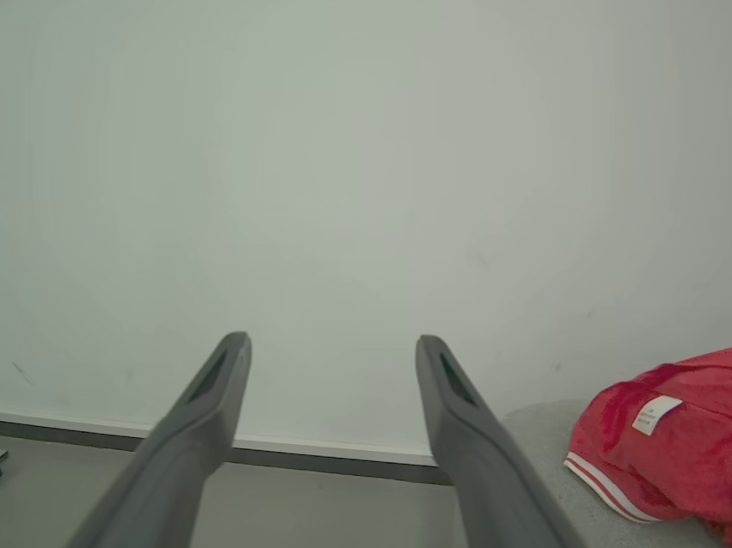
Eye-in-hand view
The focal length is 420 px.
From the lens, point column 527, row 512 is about 2.4 inches away.
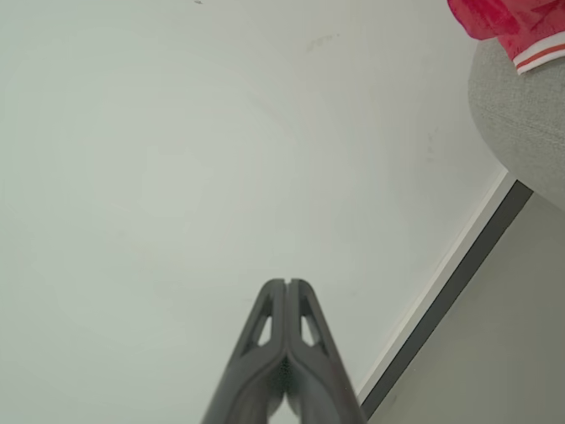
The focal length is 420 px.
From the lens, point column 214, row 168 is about 25.3 inches away.
